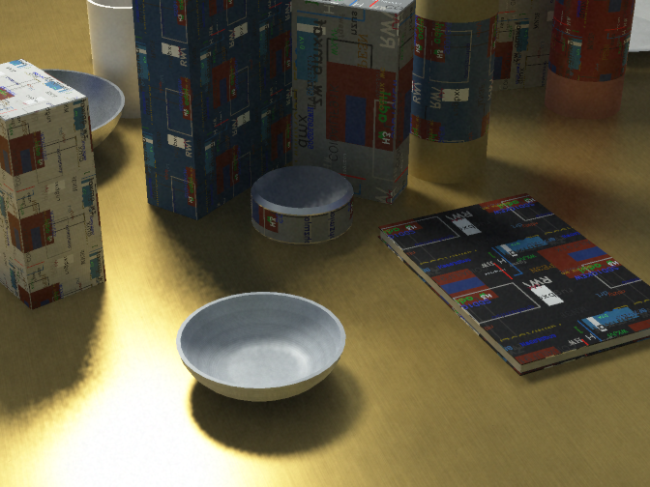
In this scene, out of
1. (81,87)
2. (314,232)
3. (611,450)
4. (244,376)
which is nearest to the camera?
(611,450)

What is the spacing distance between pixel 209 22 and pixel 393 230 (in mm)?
223

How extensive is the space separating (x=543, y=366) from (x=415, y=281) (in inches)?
5.43

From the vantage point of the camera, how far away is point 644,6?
4.767 ft

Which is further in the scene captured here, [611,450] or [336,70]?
[336,70]

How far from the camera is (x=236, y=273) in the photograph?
92.7 centimetres

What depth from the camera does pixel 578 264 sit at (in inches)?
36.37

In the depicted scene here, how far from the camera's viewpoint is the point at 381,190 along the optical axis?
1025 millimetres

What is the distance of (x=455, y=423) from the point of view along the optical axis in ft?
2.52

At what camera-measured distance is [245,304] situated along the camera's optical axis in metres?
0.84

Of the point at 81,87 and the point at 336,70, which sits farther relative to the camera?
the point at 81,87

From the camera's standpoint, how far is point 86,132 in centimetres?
84.9

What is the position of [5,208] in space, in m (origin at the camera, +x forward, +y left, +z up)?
(0.853, 0.231, 0.026)

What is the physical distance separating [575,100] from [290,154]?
0.977 ft

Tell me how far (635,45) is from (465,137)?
40.9 centimetres

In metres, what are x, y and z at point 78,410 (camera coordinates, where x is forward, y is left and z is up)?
(0.777, 0.162, -0.110)

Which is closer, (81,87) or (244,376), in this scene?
(244,376)

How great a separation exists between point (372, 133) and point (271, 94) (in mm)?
103

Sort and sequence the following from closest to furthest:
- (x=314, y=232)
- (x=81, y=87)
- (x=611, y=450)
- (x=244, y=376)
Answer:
(x=611, y=450) → (x=244, y=376) → (x=314, y=232) → (x=81, y=87)

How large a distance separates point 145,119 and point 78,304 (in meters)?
0.18

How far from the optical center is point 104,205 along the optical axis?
40.31 inches

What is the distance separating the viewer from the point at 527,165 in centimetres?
109.6

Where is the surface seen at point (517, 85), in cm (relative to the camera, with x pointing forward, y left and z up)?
(125.1, -20.3, 16.6)
